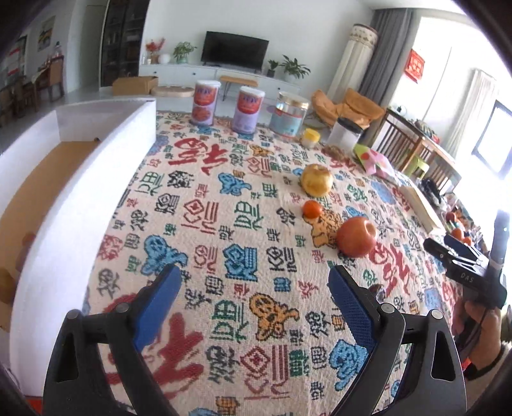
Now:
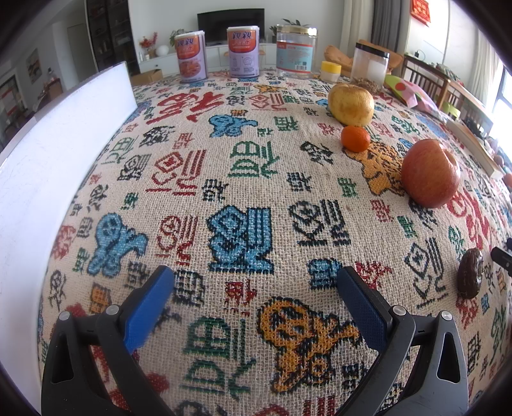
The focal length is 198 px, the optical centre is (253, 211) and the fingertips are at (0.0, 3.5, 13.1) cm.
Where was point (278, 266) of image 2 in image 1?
[259, 278]
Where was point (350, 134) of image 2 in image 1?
[308, 206]
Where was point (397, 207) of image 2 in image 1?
[329, 255]
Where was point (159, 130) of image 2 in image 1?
[181, 175]
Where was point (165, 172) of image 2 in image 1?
[193, 214]
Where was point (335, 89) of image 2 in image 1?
[308, 170]
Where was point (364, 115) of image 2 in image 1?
[323, 191]
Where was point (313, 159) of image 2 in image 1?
[282, 221]
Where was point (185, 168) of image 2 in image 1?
[206, 214]
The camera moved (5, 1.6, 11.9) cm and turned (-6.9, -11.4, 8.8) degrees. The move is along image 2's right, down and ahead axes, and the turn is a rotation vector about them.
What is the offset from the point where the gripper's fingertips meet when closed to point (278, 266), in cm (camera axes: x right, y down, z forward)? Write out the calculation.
Same point in image 1: (259, 278)
Lens distortion: small
Corrected for the turn = (259, 278) rotated by (6.9, 11.4, -8.8) degrees = (307, 249)
Shift in x = 307 - 278 = 29 px
Pixels from centre = 307 - 253 = 54 px
Depth = (focal length · move right - pixels from centre · move ahead) / shift = (198 · 5 - 54 · 11.9) / 29 = (990 - 642.6) / 29 = 347.4 / 29 = 12.0 cm
Right of the camera = (x - centre x) · depth / focal length = (278 - 253) · 12.0 / 198 = 1.5 cm
Down from the camera = (y - centre y) · depth / focal length = (266 - 211) · 12.0 / 198 = 3.3 cm
Offset = (right, down, depth) - fingertips = (1.5, 3.3, 12.0) - (0.0, 3.5, 13.1) = (1.5, -0.2, -1.1) cm
If I closed now, would that point be between the fingertips? yes
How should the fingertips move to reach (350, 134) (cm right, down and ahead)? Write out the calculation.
Same point in image 1: (308, 206)
Lens distortion: too large to triangulate
Depth by eye ≈ 17.5 cm
Right of the camera ≈ 10.0 cm
Down from the camera ≈ -8.0 cm
Offset = (right, down, depth) - fingertips = (10.0, -8.0, 17.5) - (0.0, 3.5, 13.1) = (10.0, -11.5, 4.4) cm
If I closed now, would that point be between the fingertips? no
